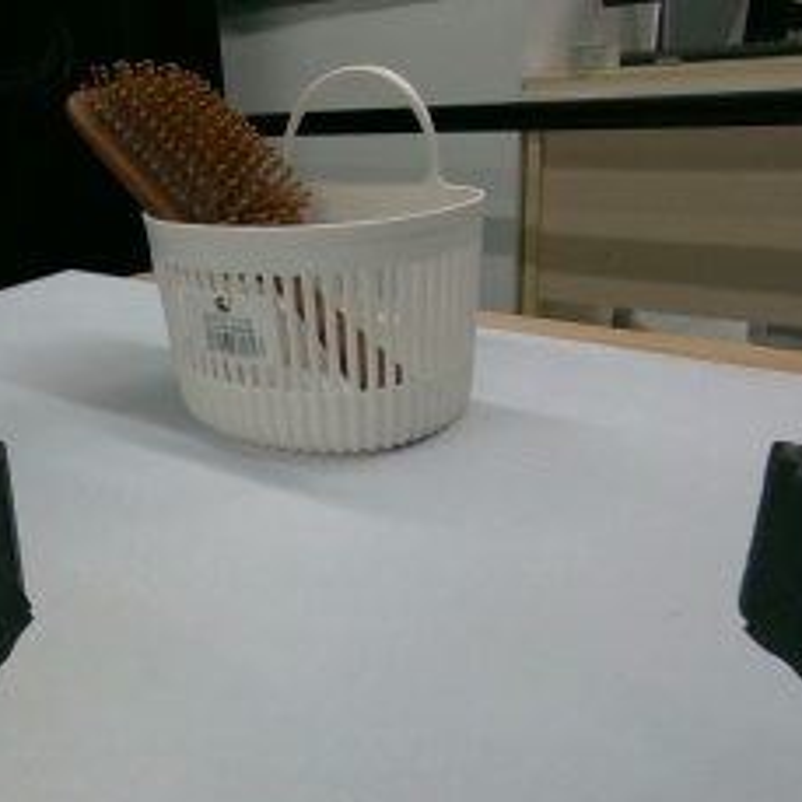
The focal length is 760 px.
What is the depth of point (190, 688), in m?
0.215
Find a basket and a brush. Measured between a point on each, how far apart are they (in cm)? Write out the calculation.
Basket: pixel (320, 309), depth ≈ 30.5 cm
Brush: pixel (180, 148), depth ≈ 36.5 cm
Difference in the image plane ≈ 10.9 cm
Depth difference = 36.5 - 30.5 = 6.0 cm
Total distance = sqrt(difference in the image plane^2 + depth difference^2) = sqrt(10.9^2 + 6.0^2) = 12.4 cm
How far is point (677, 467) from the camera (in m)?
0.309
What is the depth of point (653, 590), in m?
0.240
